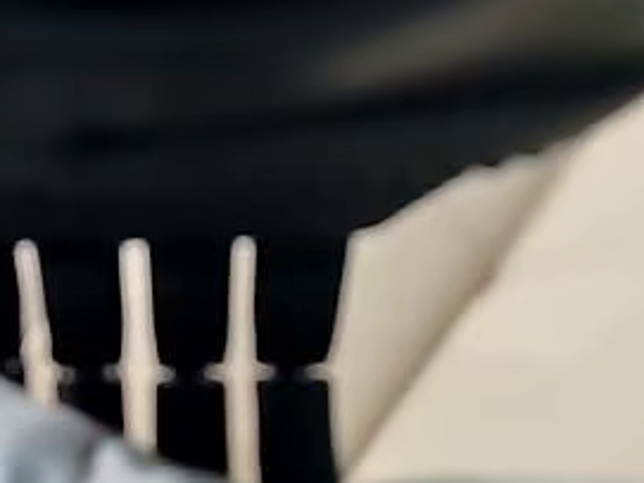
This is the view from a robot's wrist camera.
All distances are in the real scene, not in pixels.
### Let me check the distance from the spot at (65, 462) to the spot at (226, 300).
35 millimeters

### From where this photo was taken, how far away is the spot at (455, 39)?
58 millimeters

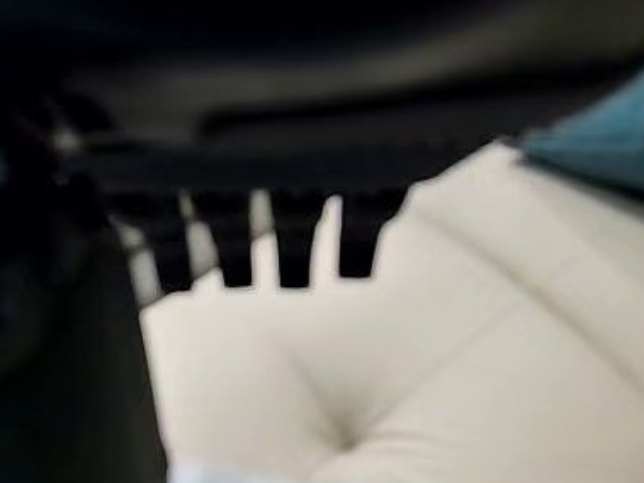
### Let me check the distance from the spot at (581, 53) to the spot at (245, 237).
61 millimeters

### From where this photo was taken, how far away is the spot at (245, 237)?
96 millimeters

